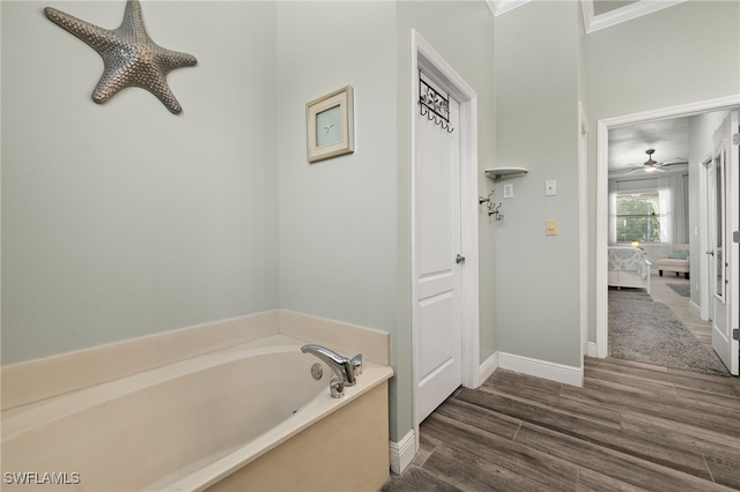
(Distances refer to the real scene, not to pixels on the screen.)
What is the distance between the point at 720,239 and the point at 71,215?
4.41 meters

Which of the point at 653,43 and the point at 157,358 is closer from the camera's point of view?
the point at 157,358

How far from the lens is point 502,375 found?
2428 mm

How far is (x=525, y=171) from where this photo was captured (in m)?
2.42

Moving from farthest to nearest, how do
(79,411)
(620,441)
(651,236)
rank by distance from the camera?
(651,236)
(620,441)
(79,411)

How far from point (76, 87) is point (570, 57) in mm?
2877

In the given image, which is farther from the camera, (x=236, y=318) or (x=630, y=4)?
(x=630, y=4)

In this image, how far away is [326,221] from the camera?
1.66m

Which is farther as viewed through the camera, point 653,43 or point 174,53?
point 653,43

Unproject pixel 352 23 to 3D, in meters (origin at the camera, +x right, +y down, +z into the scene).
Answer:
(-0.09, -1.09, 1.55)

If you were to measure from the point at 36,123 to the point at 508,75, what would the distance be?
2.84 m

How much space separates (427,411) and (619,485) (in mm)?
893

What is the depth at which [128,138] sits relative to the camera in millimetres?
1335

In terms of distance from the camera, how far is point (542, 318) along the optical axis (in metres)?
2.40

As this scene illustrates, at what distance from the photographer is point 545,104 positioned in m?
2.38

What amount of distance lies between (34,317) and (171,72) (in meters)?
1.15

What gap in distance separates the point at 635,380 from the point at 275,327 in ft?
8.53

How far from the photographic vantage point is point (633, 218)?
342 inches

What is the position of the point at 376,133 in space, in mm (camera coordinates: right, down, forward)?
(30, -523, 1460)

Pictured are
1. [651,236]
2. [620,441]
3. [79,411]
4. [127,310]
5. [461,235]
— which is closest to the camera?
[79,411]

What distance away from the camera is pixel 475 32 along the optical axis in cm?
224

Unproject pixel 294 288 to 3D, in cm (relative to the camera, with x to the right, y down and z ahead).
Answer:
(-44, 25, 185)

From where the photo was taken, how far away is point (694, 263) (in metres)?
4.08
